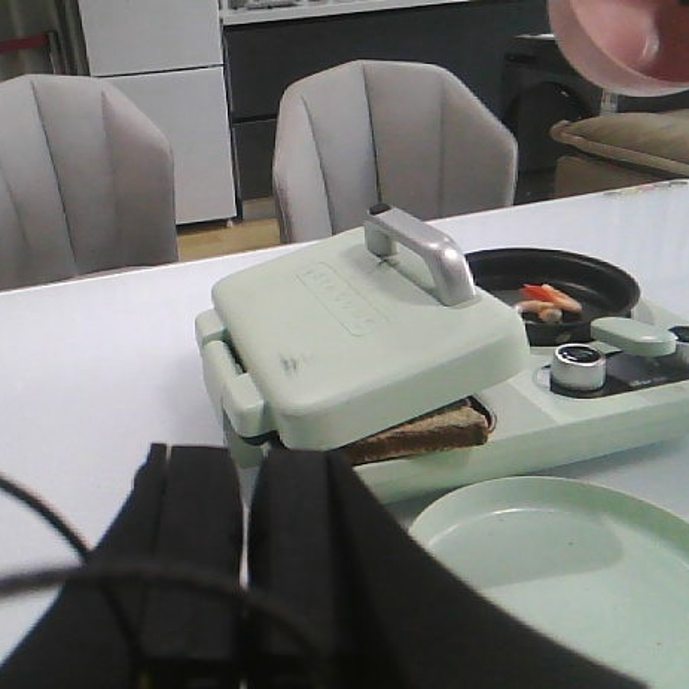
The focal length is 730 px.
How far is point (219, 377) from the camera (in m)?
0.517
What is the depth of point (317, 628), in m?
0.081
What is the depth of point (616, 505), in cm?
45.3
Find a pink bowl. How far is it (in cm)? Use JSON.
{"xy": [640, 48], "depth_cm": 48.8}
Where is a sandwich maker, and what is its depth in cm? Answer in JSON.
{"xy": [366, 328], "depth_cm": 48.0}
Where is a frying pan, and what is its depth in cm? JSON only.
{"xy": [604, 289], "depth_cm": 62.5}
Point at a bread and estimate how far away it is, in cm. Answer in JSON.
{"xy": [459, 424], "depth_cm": 43.5}
